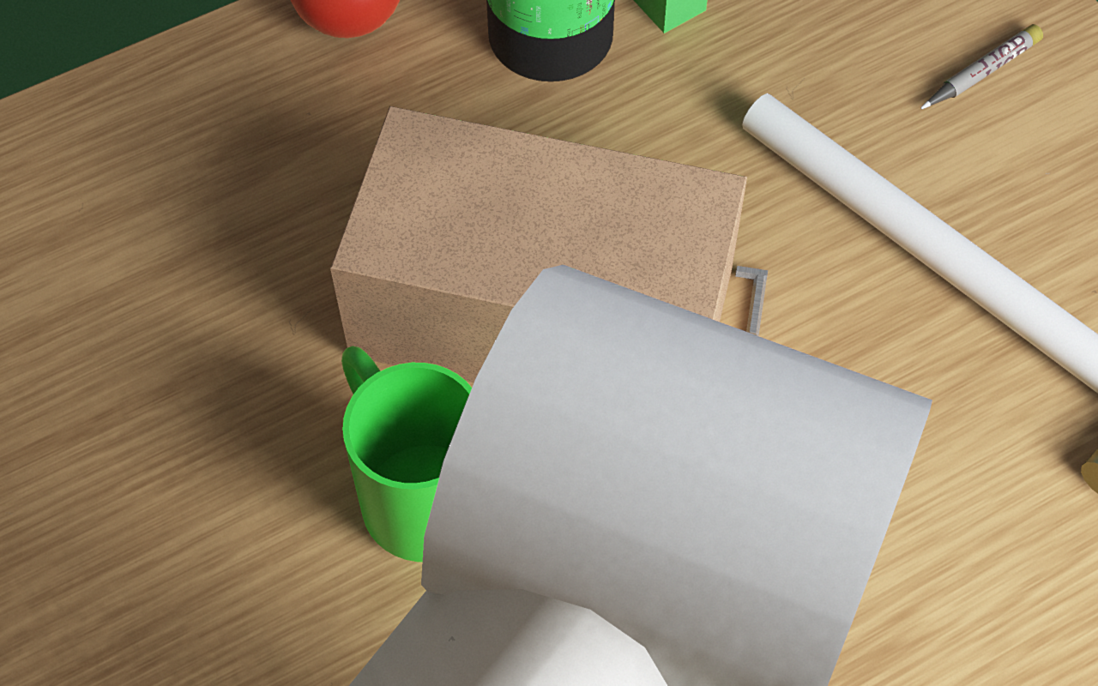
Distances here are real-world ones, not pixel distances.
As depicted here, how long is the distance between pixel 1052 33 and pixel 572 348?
0.759 metres

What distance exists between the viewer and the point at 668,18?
1031mm

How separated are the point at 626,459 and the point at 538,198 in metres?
0.523

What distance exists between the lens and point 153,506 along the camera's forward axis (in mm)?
888

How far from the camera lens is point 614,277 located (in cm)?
84.8

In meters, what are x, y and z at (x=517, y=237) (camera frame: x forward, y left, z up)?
(0.860, 0.016, 0.053)

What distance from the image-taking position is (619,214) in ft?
2.843

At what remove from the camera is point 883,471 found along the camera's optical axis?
0.354 metres

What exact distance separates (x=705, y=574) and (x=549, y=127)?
67.7 centimetres

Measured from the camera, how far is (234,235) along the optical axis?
0.970m

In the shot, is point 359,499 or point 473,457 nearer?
point 473,457

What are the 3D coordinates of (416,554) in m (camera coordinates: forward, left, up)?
(0.863, 0.067, -0.106)

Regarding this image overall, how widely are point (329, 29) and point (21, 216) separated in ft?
0.680

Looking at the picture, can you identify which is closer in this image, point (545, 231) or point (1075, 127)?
point (545, 231)

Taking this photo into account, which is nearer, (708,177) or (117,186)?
(708,177)

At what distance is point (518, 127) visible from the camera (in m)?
1.006

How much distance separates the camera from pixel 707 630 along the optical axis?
357 mm

